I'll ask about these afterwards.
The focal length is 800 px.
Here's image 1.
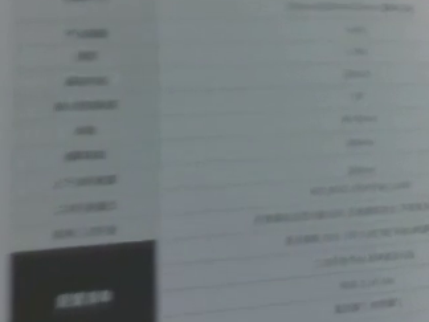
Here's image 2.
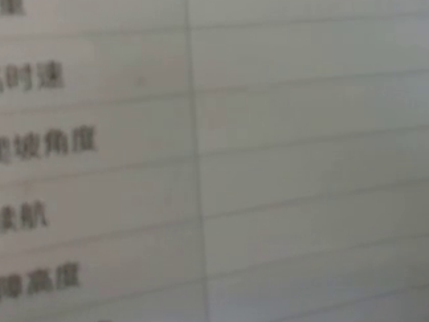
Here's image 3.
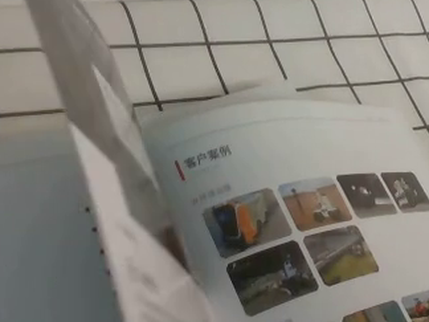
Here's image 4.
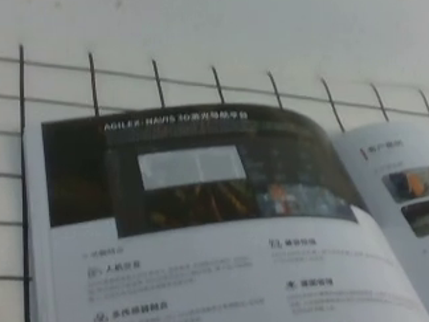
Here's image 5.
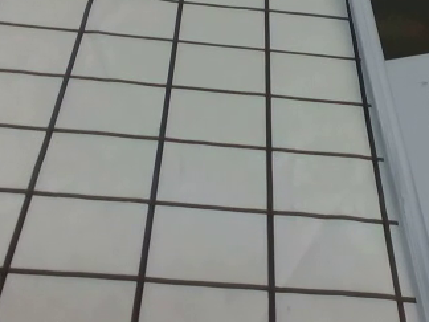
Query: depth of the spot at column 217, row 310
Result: around 295 mm
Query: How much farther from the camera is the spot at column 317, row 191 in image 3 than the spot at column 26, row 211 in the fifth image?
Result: 122 mm
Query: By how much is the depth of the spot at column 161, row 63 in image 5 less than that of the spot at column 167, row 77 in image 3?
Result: 95 mm
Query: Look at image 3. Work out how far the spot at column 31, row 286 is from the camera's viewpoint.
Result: around 357 mm
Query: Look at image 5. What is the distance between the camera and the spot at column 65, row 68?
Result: around 396 mm
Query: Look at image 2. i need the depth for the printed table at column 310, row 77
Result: around 100 mm
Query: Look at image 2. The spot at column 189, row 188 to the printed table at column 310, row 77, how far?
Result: around 21 mm
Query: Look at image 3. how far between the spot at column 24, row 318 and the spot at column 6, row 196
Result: around 59 mm
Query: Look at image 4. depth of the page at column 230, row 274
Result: around 427 mm
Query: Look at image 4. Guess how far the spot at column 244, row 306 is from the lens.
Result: around 411 mm
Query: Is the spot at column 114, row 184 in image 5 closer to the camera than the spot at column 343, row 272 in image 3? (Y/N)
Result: Y
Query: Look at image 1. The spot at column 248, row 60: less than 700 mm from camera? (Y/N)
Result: Y
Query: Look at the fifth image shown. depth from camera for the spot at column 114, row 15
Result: around 434 mm
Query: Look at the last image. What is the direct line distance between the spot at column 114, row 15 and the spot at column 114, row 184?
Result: around 131 mm
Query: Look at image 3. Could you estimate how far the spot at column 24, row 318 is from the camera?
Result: around 350 mm
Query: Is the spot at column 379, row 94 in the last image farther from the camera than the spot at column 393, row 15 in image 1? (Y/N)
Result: Y
